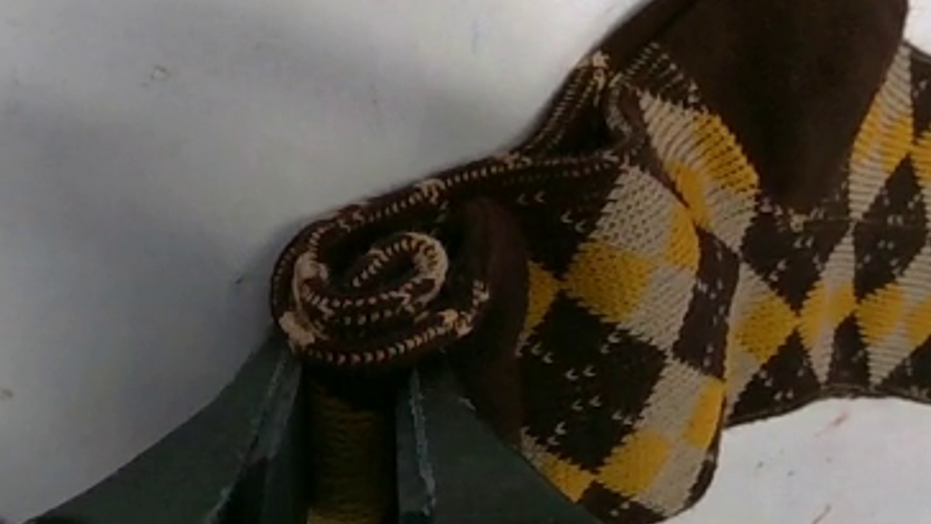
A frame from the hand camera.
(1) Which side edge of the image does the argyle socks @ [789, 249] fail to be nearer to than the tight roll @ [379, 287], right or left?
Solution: left
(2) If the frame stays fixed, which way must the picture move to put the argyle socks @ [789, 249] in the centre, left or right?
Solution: left
